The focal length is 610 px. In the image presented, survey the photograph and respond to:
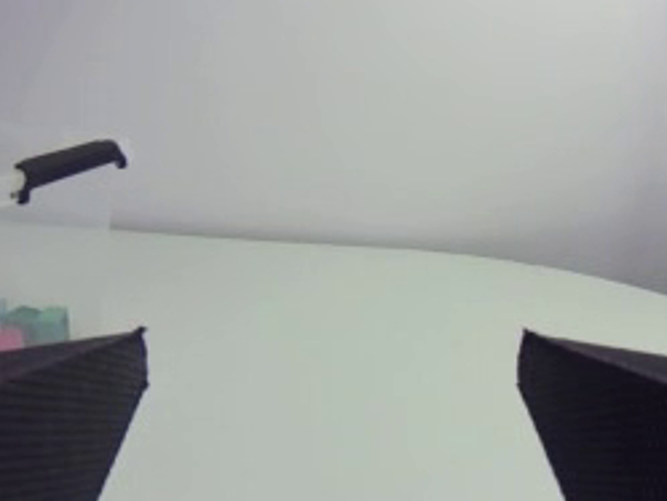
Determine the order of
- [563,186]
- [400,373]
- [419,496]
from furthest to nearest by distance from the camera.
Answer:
[563,186]
[400,373]
[419,496]

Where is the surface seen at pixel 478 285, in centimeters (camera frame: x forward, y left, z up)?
(69.2, -16.7, -4.2)

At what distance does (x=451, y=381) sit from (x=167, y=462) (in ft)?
0.782

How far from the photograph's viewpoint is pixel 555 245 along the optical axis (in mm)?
838

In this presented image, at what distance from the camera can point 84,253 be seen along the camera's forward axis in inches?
17.45

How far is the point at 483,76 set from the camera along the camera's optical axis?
75.6 centimetres

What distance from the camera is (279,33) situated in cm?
73.0

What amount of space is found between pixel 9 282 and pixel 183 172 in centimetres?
46.2

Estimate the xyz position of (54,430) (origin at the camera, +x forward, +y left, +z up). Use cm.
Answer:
(7.1, 3.6, -2.4)

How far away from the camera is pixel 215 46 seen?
0.733 meters

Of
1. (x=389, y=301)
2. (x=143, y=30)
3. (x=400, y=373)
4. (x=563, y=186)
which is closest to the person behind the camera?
(x=400, y=373)

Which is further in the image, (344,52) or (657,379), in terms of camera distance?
(344,52)

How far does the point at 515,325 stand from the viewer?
598mm

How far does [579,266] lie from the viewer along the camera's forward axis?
0.852m

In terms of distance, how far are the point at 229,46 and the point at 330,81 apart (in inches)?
5.42

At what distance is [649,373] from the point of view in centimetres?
6.8

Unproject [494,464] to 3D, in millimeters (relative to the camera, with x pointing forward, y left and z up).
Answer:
(383, -106, -146)

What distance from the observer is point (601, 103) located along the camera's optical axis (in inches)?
30.36

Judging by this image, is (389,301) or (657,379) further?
(389,301)

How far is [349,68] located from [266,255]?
0.258 meters

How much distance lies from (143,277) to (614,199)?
2.125 ft

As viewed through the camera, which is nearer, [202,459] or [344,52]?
[202,459]

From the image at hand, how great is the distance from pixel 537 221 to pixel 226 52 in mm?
481
